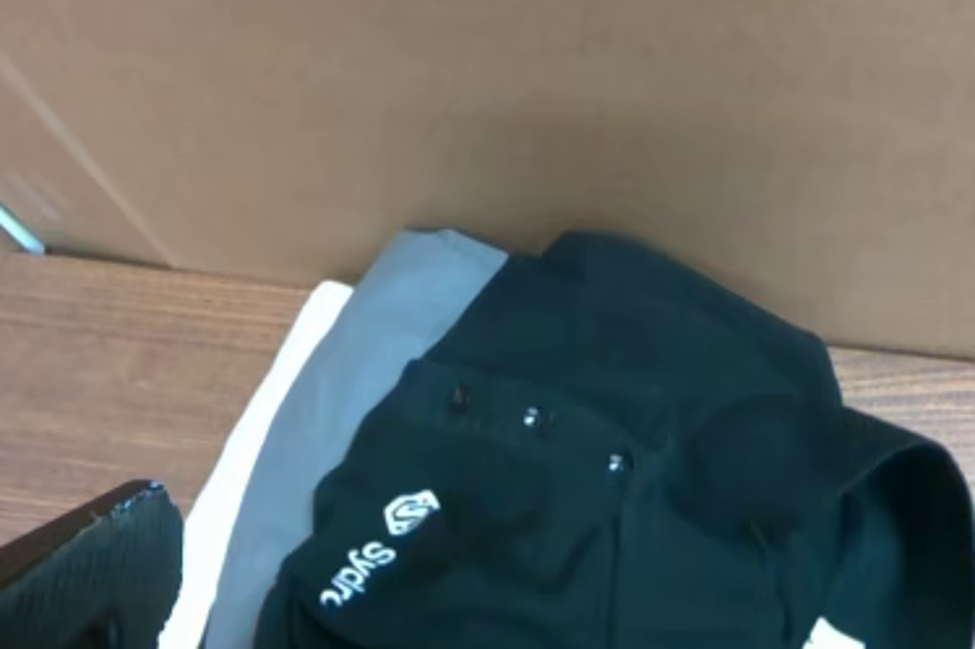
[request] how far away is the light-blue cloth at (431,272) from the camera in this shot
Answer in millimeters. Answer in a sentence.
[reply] The camera is 443 millimetres from the light-blue cloth.
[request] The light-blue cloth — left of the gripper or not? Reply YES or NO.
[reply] YES
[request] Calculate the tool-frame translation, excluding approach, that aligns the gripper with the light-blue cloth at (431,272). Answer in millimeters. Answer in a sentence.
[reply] The gripper should go 81 millimetres left and 142 millimetres down.
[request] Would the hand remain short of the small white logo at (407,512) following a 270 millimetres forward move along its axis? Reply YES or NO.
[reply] NO
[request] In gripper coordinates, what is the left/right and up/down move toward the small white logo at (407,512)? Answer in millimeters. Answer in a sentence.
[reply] Aligning the claw with the small white logo at (407,512) in the gripper's frame takes 70 millimetres left and 173 millimetres down.
